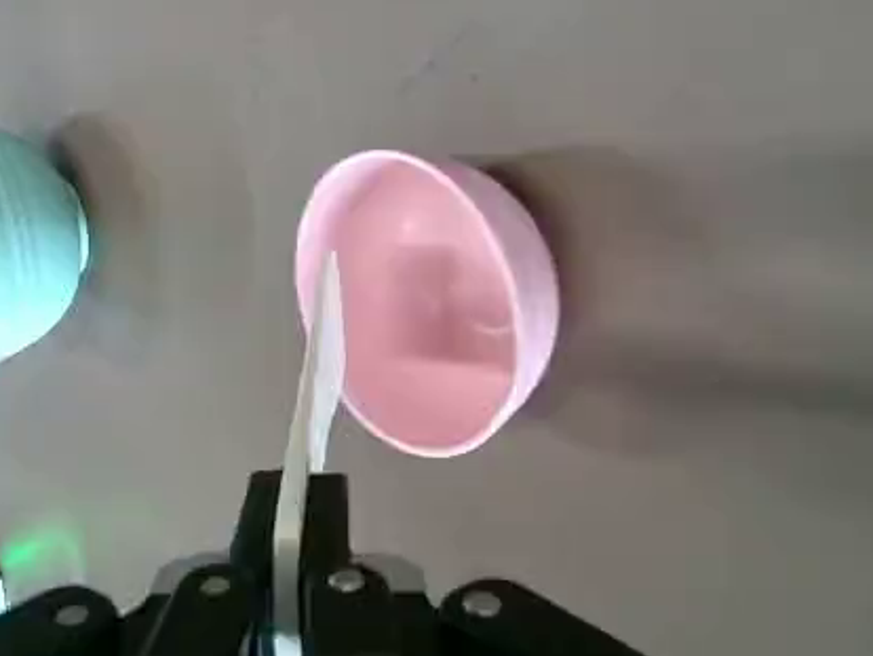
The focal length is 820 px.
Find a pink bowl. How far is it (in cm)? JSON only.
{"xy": [443, 260], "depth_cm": 35.0}
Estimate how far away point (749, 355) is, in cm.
27.1
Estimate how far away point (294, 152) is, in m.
0.44
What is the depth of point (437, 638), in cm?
10.3
